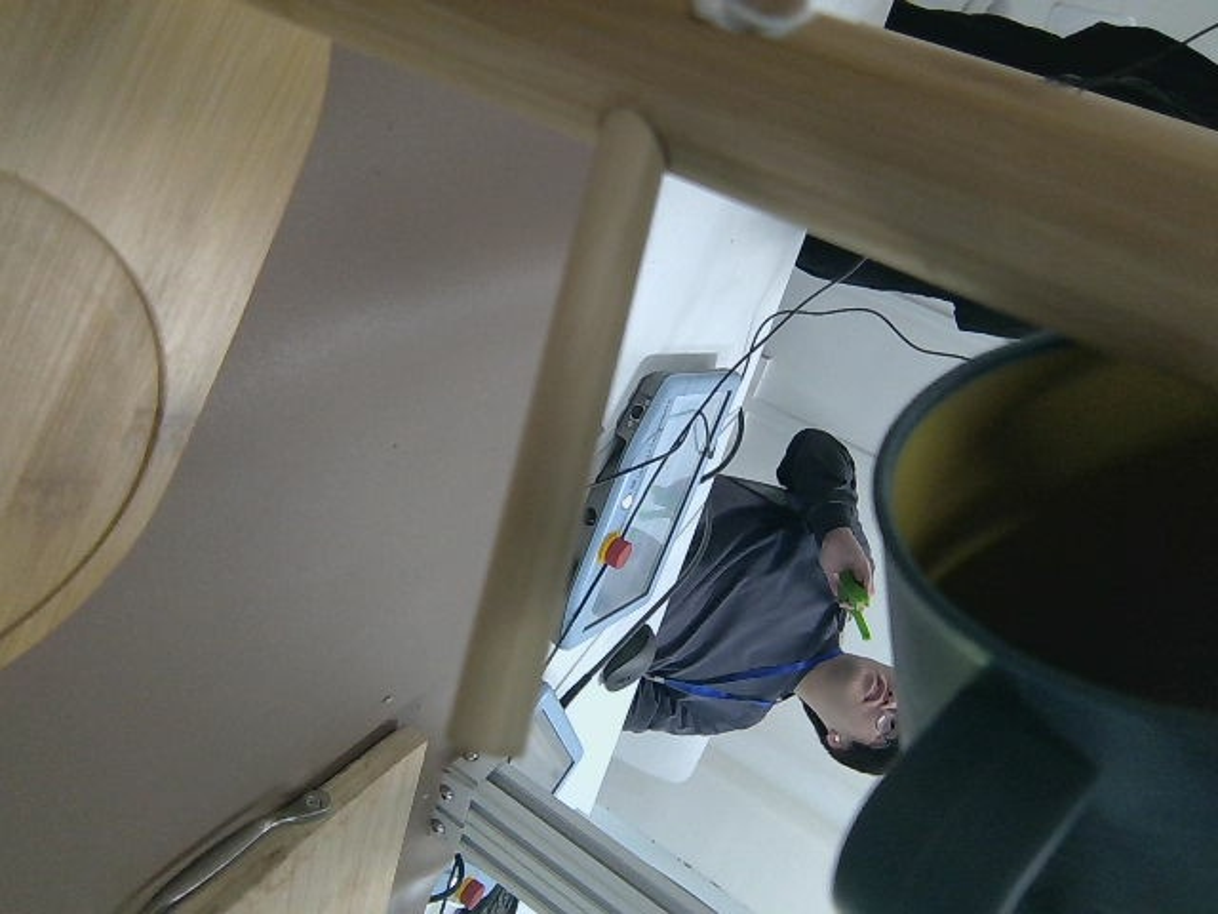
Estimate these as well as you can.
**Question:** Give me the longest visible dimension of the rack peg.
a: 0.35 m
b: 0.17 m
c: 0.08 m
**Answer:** c

